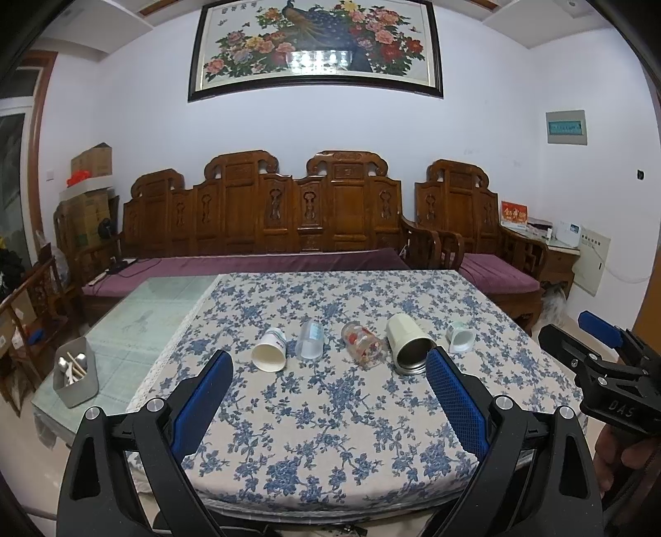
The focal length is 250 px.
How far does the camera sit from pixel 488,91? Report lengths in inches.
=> 50.4 inches
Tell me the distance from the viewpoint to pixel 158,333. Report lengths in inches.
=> 23.1 inches
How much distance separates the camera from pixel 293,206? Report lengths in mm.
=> 1564 millimeters
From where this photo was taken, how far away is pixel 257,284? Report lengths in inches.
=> 34.1 inches
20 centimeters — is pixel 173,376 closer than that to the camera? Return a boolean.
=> false
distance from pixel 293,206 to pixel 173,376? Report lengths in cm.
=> 131.2 centimeters
